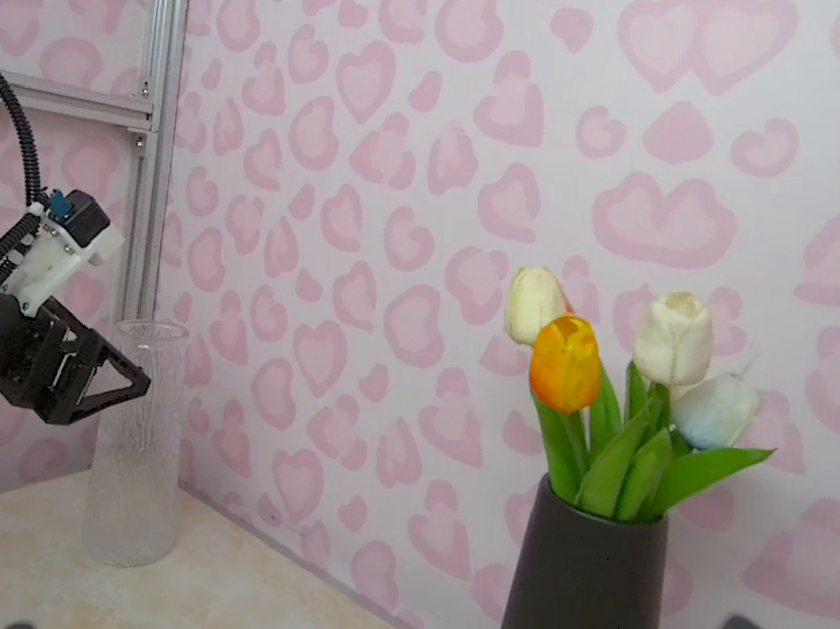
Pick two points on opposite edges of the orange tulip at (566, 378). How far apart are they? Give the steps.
Physical size ~ 4.5 cm
Edge pixels: (566, 315), (566, 413)
Size in pixels = 413 - 315 = 98 px
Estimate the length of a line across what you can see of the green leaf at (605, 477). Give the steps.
Physical size ~ 5.3 cm
Edge pixels: (592, 513), (627, 422)
Size in pixels = sqrt((627 - 592)**2 + (513 - 422)**2) = 97 px
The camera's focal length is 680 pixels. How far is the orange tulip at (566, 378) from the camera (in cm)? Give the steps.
Distance = focal length * physical size / size in pixels = 680 * 4.5 / 98 = 31.2 cm
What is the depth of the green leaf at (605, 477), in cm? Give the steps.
Distance = focal length * physical size / size in pixels = 680 * 5.3 / 97 = 37.2 cm
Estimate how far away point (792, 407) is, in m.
0.459
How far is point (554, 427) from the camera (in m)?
0.381
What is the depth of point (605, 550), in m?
0.363
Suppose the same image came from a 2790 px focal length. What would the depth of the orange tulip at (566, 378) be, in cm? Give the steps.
Distance = focal length * physical size / size in pixels = 2790 * 4.5 / 98 = 128.1 cm
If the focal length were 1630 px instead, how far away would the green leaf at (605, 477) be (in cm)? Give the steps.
Distance = focal length * physical size / size in pixels = 1630 * 5.3 / 97 = 89.1 cm
